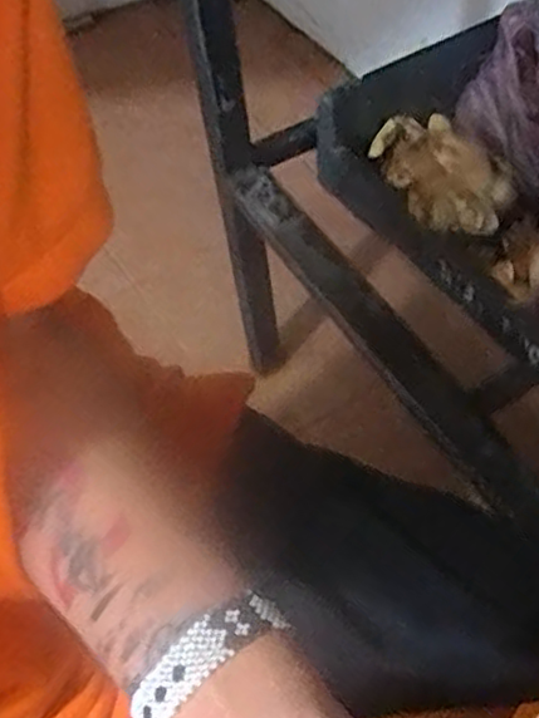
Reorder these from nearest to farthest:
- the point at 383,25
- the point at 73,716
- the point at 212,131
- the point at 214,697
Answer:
the point at 214,697, the point at 73,716, the point at 212,131, the point at 383,25

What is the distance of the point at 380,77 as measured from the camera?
2.935ft

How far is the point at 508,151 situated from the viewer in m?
0.823

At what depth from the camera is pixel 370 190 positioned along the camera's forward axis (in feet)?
2.679

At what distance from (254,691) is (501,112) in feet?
2.420

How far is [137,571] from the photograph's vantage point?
0.275 meters

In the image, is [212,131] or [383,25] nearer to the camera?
[212,131]

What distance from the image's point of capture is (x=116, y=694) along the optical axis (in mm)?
377

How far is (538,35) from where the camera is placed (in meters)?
0.810

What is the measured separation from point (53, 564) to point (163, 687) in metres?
0.067

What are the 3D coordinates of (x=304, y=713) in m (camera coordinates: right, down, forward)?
(0.011, 0.107, 0.224)

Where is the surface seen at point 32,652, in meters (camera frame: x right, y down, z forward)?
(-0.103, 0.130, 0.347)

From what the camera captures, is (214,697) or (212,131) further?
(212,131)

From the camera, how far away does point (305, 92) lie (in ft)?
5.668

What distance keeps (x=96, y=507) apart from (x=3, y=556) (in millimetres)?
42

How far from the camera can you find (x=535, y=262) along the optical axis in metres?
0.715

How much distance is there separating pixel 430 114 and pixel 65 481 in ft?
2.369

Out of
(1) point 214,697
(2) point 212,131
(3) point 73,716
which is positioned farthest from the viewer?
(2) point 212,131

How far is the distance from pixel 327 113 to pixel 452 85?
16.3cm

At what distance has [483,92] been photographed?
33.13 inches

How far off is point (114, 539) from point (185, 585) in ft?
0.107

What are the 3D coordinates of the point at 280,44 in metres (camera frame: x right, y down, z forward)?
(0.033, -0.663, 1.729)
